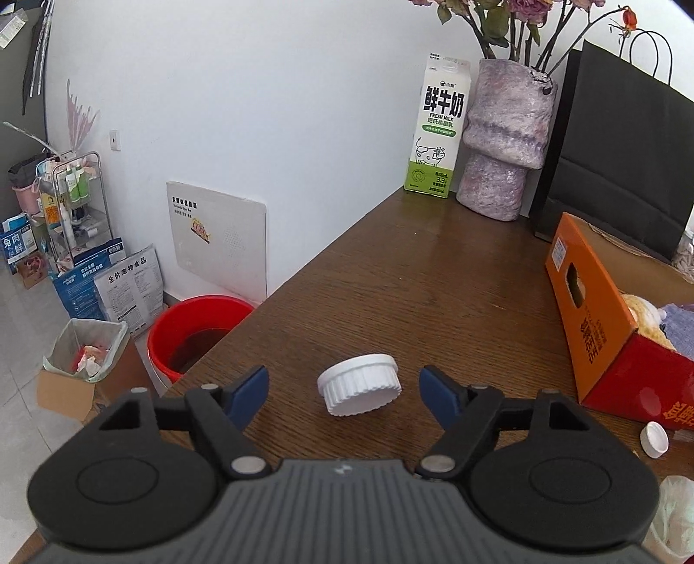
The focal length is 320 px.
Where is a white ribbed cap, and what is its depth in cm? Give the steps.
Location: (360, 384)
Edge pixels: (322, 396), (396, 373)
Size in pixels = sqrt((396 - 322)^2 + (396 - 373)^2) = 77 px
True size: about 3.6 cm
Depth = focal length * true size / size in pixels = 320 * 3.6 / 77 = 15.0 cm
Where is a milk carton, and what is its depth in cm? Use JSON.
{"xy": [446, 77], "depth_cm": 38.4}
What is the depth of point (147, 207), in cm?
101.4
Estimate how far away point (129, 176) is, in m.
0.984
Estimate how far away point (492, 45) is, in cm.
32.7
